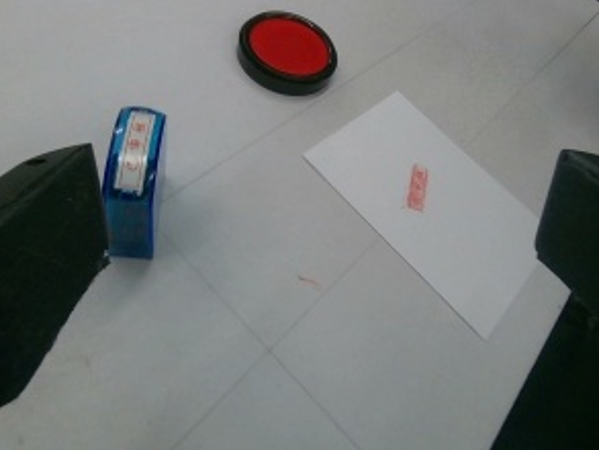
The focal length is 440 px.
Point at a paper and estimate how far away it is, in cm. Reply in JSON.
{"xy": [452, 221], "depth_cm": 27.4}
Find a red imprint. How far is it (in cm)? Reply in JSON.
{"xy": [418, 189], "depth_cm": 27.9}
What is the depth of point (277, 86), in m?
0.285
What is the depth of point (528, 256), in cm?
27.7
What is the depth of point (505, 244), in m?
0.277
